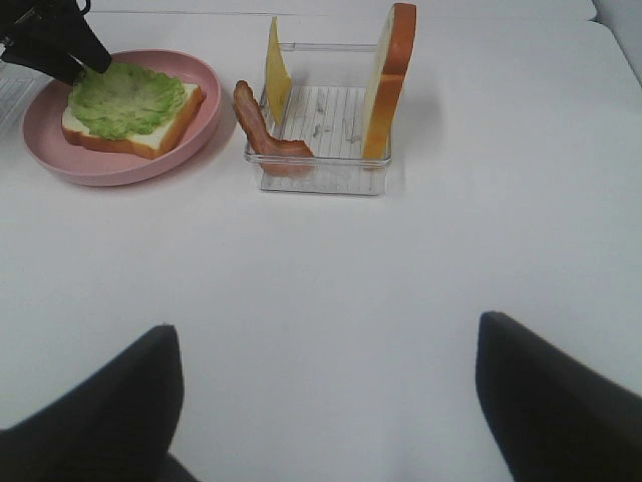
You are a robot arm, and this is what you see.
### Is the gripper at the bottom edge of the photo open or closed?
It looks open.

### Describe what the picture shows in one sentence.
A pink plate with a slice of bread topped with something green and leafy sits on a white table beside a small rack holding a bread slice, a yellow slice and a strip that looks like bacon, with dark gripper parts at the bottom and another dark gripper at the top left.

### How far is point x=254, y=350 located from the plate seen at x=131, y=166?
24.4 centimeters

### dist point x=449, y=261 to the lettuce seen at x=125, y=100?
37.7 centimeters

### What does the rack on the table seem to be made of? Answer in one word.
Metal

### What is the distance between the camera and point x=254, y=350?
37.9 centimeters

